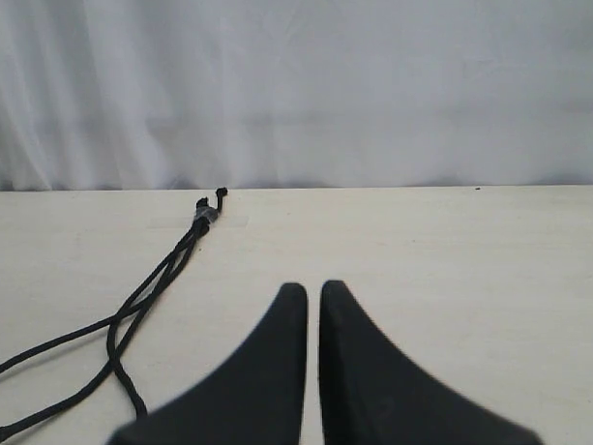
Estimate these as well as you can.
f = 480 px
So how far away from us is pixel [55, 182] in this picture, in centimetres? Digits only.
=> 82
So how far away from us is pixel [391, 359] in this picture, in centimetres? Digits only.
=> 8
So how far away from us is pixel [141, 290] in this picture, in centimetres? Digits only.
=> 51
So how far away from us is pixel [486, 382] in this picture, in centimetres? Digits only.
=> 37
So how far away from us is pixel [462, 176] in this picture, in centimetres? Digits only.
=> 71
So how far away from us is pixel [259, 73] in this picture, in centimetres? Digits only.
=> 67
